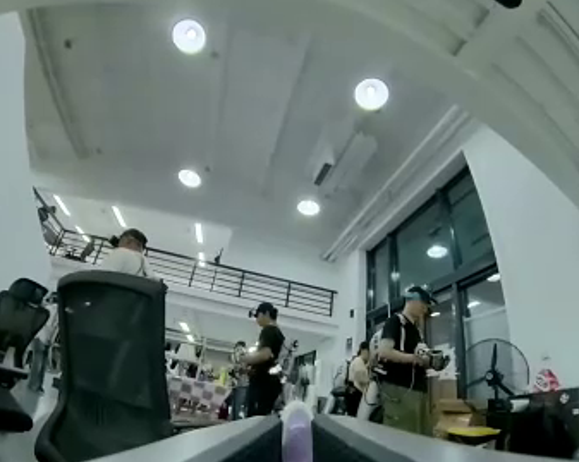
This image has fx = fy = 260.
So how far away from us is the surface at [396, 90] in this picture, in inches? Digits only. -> 177.0
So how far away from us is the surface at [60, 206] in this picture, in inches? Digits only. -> 241.2
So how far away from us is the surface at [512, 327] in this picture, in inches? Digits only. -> 84.2
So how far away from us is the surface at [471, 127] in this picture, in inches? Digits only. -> 151.5
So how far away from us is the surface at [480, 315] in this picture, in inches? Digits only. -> 116.5
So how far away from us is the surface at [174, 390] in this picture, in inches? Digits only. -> 62.1
